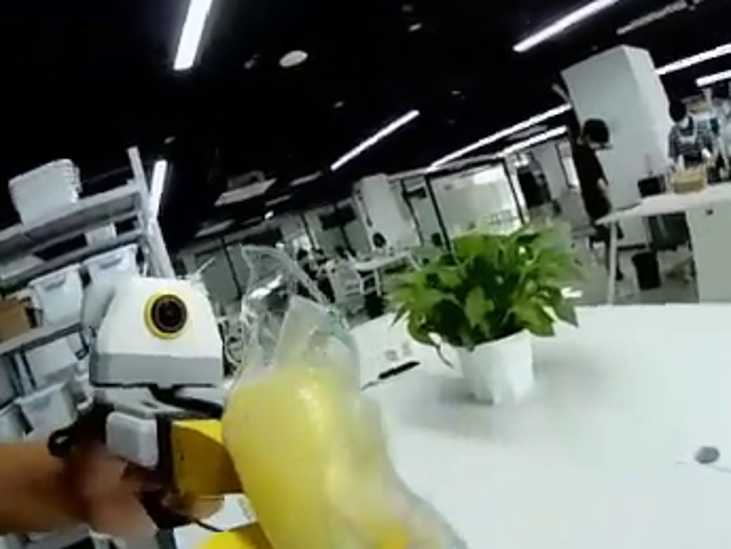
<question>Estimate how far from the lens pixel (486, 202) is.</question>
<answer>Approx. 5.48 m.</answer>
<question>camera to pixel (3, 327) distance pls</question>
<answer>Approx. 1.69 m.</answer>
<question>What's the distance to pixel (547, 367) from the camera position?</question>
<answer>Approx. 0.92 m.</answer>
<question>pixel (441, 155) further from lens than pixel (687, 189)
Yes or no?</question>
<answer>Yes.</answer>
